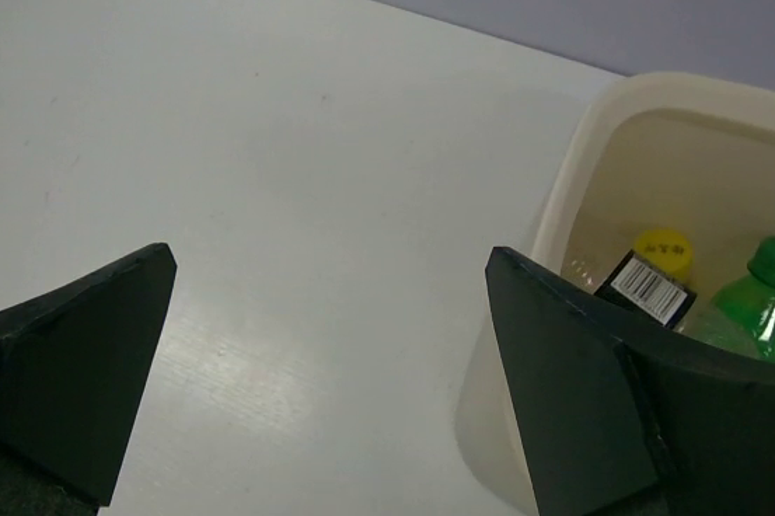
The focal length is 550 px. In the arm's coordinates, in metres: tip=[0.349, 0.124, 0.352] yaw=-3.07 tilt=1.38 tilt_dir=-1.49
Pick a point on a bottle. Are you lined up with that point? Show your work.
Bottle: at (743, 320)
Where the gripper would land, going straight down: (367, 412)
Error right in the image ≈ 0.218 m
Error up in the image ≈ 0.030 m
Image right, in the arm's axes = (cos(yaw), sin(yaw)) = (cos(-3.07), sin(-3.07)) = (-0.997, -0.072)
Image up, in the arm's axes = (-sin(yaw), cos(yaw)) = (0.072, -0.997)
Move = error right × image right + error up × image up = 0.218 × (-0.997, -0.072) + 0.030 × (0.072, -0.997) = (-0.215, -0.046) m
Target = tip + move = (0.349, 0.124) + (-0.215, -0.046) = (0.134, 0.078) m
Distance to move = √((-0.215)² + (-0.046)²) = 0.220 m
Lined up (within 0.02 m)? 0.220 ≥ 0.02, so no
